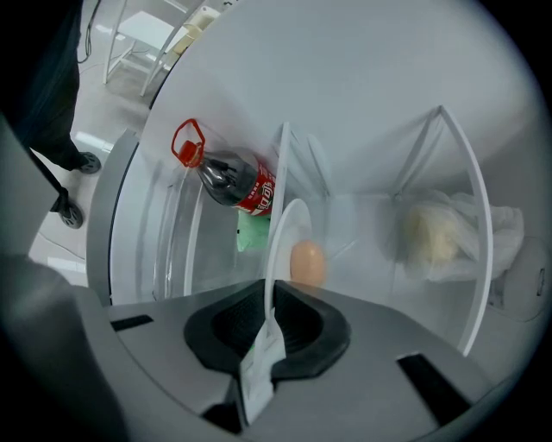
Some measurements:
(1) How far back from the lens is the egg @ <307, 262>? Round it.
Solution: About 14 cm from the camera.
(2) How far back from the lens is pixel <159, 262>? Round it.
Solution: About 25 cm from the camera.
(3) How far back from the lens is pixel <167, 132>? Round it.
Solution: About 16 cm from the camera.
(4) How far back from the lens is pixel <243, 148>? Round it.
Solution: About 21 cm from the camera.
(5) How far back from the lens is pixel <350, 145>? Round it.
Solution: About 17 cm from the camera.
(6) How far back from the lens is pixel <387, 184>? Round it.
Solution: About 25 cm from the camera.
